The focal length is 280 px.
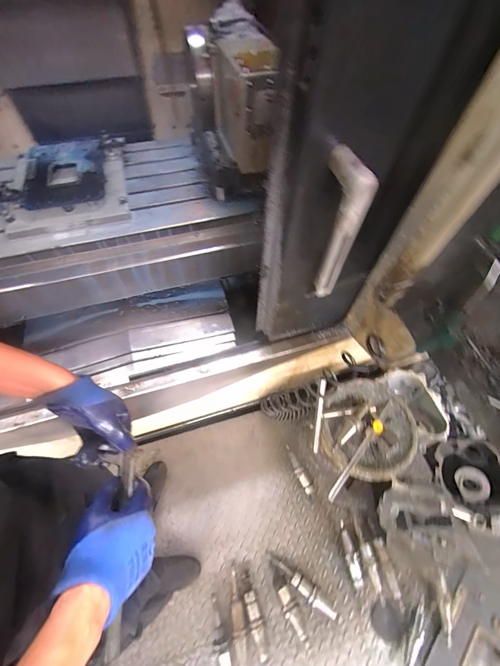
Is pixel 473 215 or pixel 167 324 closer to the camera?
pixel 473 215

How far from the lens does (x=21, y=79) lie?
138.7 centimetres

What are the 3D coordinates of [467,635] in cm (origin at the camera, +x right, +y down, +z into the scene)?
(67.6, 94.1, 85.8)

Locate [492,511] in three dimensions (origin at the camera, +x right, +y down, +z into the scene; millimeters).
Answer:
(901, 666, 1026)

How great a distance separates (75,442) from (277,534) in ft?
2.575

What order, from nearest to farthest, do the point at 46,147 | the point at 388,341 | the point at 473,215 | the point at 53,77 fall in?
the point at 473,215 → the point at 388,341 → the point at 46,147 → the point at 53,77

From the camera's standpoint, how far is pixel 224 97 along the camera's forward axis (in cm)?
80.5

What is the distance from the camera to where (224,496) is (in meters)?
1.084

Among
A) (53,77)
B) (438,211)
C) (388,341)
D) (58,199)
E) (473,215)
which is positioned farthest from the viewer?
(53,77)

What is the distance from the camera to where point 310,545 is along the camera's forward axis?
1000mm

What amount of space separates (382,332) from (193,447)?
2.910 feet

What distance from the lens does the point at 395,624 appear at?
2.921ft

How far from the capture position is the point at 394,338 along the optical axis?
66.1 cm

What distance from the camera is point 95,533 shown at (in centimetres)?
31.2

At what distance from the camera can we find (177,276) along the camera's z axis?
3.587 feet

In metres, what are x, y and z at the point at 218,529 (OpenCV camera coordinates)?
(-0.117, 0.735, 1.030)

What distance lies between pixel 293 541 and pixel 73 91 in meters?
2.325

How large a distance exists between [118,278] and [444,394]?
1.444 m

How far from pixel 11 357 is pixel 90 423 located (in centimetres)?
13.0

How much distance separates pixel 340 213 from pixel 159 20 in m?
1.584

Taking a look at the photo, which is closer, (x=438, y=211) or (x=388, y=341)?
(x=438, y=211)

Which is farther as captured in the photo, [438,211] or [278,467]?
[278,467]

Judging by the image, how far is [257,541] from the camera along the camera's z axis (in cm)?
100.8
